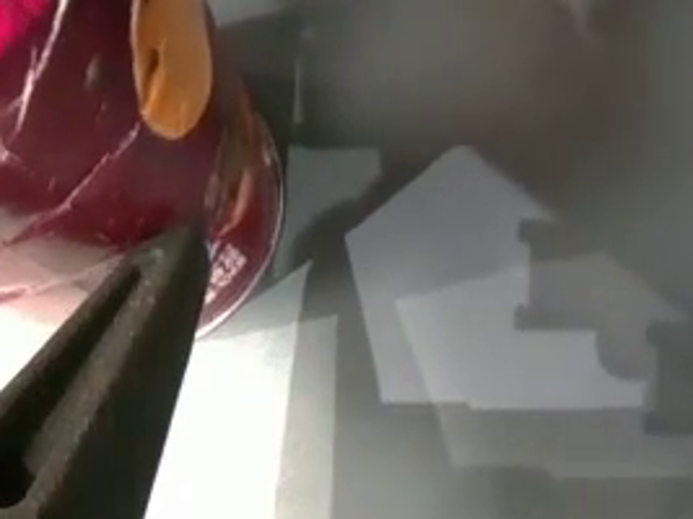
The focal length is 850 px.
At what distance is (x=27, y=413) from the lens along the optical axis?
93 millimetres

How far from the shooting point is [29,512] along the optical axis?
8.0 cm

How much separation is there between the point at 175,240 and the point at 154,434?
28mm

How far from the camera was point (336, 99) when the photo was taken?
0.19 meters

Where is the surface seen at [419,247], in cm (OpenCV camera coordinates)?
(1.6, -0.2, 18.3)

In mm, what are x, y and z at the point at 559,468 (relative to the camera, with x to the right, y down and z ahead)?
(44, 43, 169)

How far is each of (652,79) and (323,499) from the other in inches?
4.61

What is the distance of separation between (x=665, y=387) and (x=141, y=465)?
0.11 m

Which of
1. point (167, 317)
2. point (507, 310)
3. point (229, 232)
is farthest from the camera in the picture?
point (507, 310)

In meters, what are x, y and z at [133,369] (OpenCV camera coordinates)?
(-0.024, 0.013, 0.104)

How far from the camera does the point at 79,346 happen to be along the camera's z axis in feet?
0.33

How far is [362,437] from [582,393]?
4.7cm

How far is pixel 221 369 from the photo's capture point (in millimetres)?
181

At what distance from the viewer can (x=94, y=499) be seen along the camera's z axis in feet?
0.30

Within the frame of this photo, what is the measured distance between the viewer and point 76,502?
0.286ft

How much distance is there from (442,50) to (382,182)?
0.03 metres

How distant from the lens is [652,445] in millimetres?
168

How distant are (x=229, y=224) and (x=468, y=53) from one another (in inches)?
3.03

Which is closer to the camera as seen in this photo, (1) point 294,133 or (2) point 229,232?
(2) point 229,232

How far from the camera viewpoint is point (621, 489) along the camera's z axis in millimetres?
167

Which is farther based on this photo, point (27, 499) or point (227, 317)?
point (227, 317)

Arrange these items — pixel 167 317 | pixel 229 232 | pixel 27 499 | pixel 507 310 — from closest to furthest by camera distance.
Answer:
pixel 27 499
pixel 167 317
pixel 229 232
pixel 507 310
